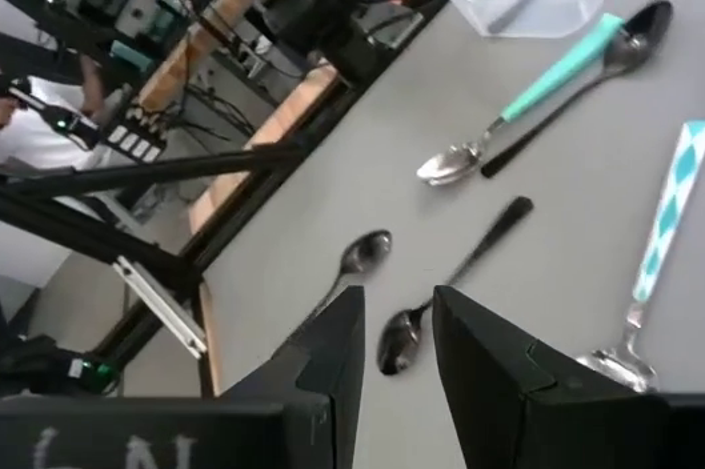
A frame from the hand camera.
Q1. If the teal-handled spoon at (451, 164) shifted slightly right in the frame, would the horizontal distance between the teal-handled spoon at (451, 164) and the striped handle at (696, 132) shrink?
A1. yes

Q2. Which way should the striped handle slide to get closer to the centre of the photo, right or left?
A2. left

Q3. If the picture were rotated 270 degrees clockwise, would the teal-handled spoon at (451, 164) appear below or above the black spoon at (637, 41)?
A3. below

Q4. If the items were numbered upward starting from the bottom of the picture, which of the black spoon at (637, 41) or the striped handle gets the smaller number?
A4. the striped handle

